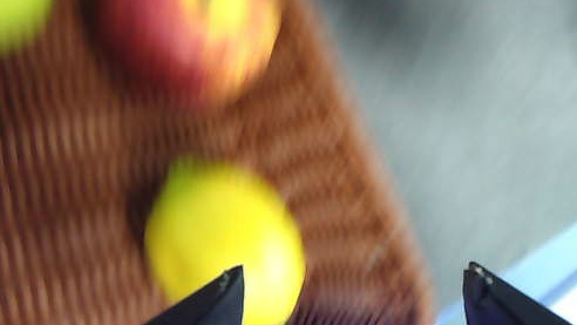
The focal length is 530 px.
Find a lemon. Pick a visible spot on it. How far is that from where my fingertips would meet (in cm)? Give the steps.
Where the fingertips would meet: at (355, 282), depth ≈ 13.3 cm
Lemon: at (224, 237), depth ≈ 22.4 cm
Ahead = object depth - fingertip depth = 22.4 - 13.3 = 9.1 cm
Right of the fingertips ≈ -5.5 cm
Down from the fingertips ≈ 0.0 cm
Straight-line distance = sqrt(ahead^2 + right^2 + down^2) = sqrt(9.1^2 + (-5.5)^2 + 0.0^2) = 10.6 cm
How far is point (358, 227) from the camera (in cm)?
27.0
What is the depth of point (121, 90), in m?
0.253
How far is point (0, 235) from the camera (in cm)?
21.0
